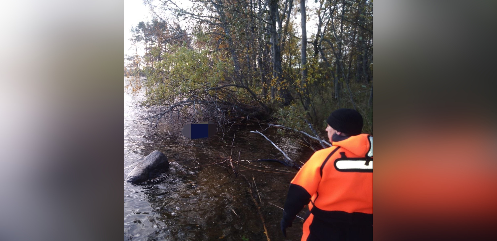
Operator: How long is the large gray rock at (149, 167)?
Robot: 2.2 ft
